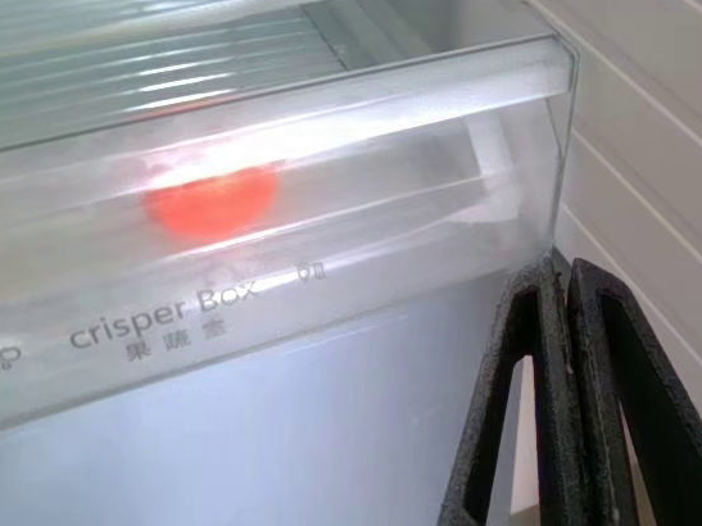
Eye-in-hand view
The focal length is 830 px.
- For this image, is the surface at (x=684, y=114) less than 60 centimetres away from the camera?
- yep
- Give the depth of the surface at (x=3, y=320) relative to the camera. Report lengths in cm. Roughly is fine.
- 44 centimetres
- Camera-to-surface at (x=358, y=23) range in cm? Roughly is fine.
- 60 centimetres
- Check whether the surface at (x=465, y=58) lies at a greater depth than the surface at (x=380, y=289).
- nope
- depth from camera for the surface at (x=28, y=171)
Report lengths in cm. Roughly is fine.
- 40 centimetres
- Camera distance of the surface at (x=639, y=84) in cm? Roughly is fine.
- 35 centimetres
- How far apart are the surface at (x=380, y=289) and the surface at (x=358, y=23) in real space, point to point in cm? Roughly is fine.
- 20 centimetres
